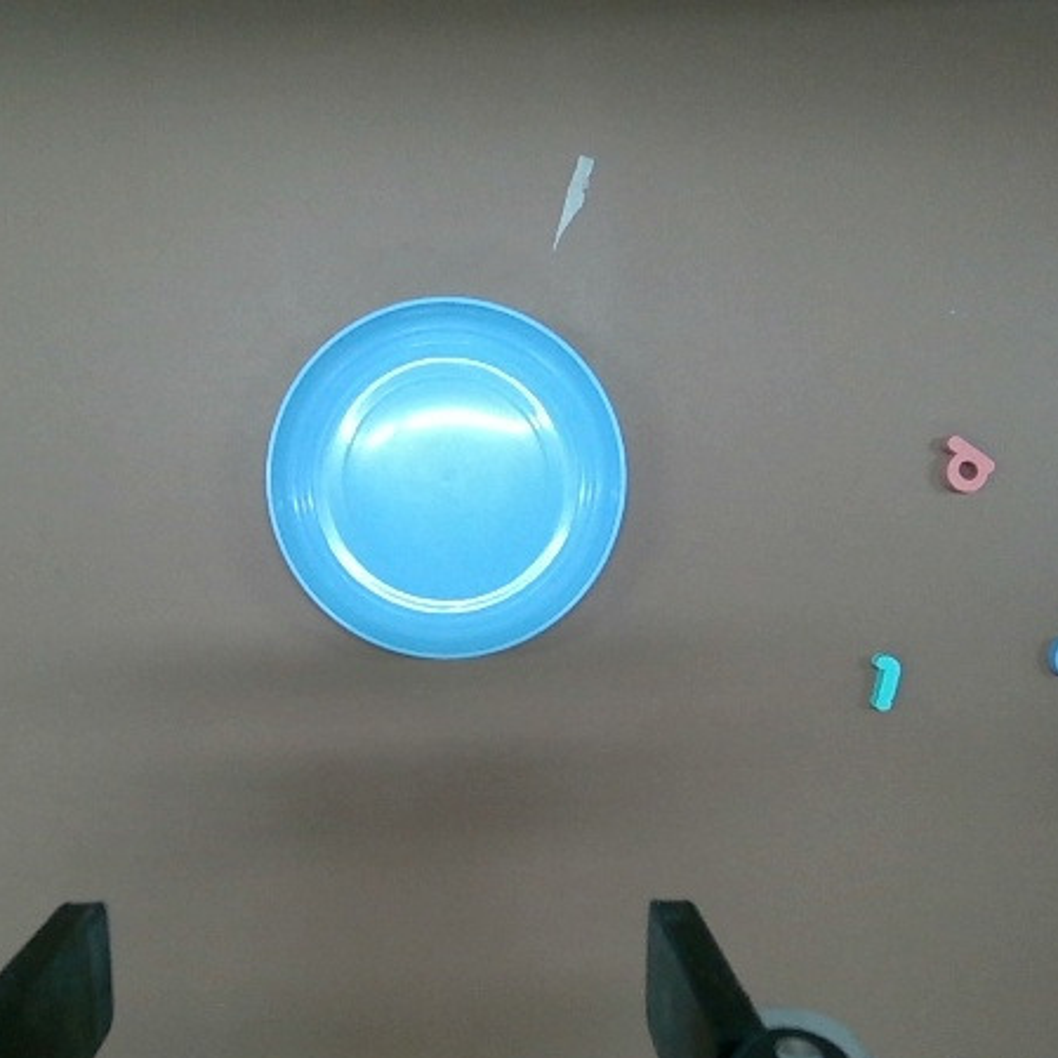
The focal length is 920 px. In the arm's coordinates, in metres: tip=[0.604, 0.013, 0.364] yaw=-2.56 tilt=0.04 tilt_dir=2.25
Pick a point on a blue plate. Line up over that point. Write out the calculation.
Blue plate: at (444, 448)
Spot straight below the gripper: (418, 607)
Error right in the image ≈ 0.016 m
Error up in the image ≈ 0.089 m
Image right, in the arm's axes = (cos(yaw), sin(yaw)) = (cos(-2.56), sin(-2.56)) = (-0.836, -0.549)
Image up, in the arm's axes = (-sin(yaw), cos(yaw)) = (0.549, -0.836)
Move = error right * image right + error up * image up = 0.016 * (-0.836, -0.549) + 0.089 * (0.549, -0.836) = (0.035, -0.083) m
Goal = tip + move = (0.604, 0.013) + (0.035, -0.083) = (0.639, -0.070) m
Distance to move = sqrt(0.035^2 + (-0.083)^2) = 0.090 m
Lined up before moving (within 0.02 m)? 0.090 >= 0.02, so no
